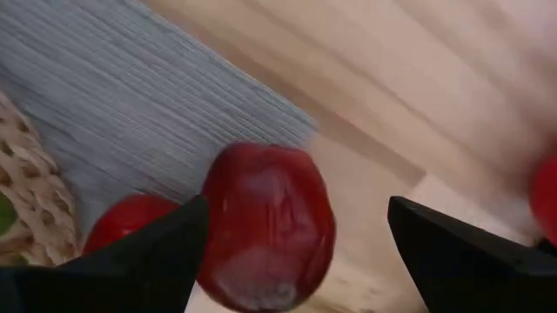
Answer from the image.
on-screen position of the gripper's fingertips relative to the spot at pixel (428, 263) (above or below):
Above.
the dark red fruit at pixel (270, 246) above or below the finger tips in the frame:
Below.
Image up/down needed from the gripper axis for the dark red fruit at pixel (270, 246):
Down.
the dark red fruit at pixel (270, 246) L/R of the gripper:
Left.
